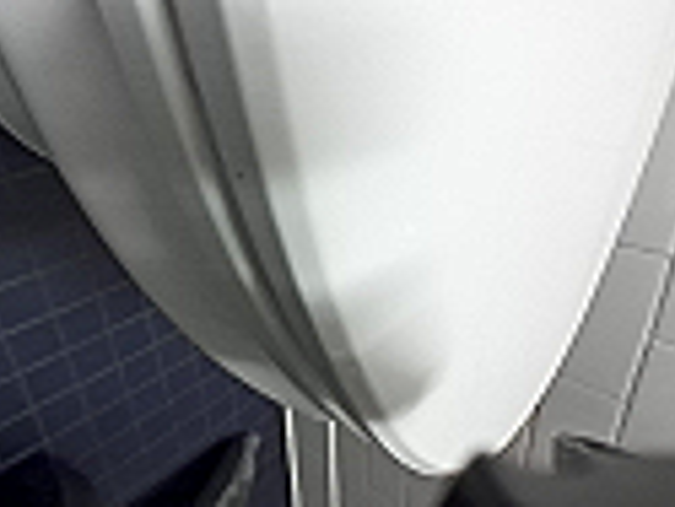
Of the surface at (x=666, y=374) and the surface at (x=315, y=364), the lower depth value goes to the surface at (x=315, y=364).
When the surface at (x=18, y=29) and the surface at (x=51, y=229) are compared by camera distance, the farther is the surface at (x=51, y=229).
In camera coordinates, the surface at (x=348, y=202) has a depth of 102 mm.
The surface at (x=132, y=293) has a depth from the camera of 605 mm.
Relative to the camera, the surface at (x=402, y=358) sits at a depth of 141 mm.
